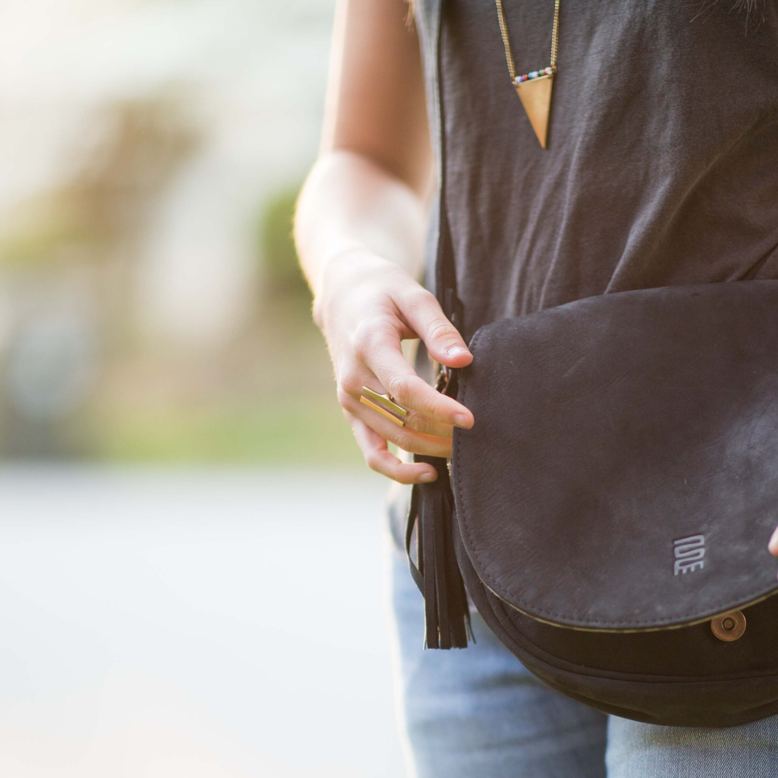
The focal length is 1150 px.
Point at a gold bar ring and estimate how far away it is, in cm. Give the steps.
Position in the image: (387, 404)
Edges: (362, 390), (405, 422)
Span in the image = √((405 - 362)² + (422 - 390)²) = 54 px
Actual span ≈ 3.1 cm
Distance = focal length · actual span / span in the image = 1150 · 3.1 / 54 = 66.0 cm
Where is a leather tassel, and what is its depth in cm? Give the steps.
Position in the image: (438, 562)
Edges: (426, 457), (447, 647)
Span in the image = √((447 - 426)² + (647 - 457)²) = 191 px
Actual span ≈ 11.3 cm
Distance = focal length · actual span / span in the image = 1150 · 11.3 / 191 = 68.0 cm
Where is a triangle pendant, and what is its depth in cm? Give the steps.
Position in the image: (537, 103)
Edges: (534, 78), (544, 148)
Span in the image = √((544 - 534)² + (148 - 78)²) = 71 px
Actual span ≈ 4.3 cm
Distance = focal length · actual span / span in the image = 1150 · 4.3 / 71 = 69.6 cm
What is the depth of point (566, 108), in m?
0.69
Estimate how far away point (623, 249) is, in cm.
68.6
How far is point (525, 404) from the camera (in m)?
0.66
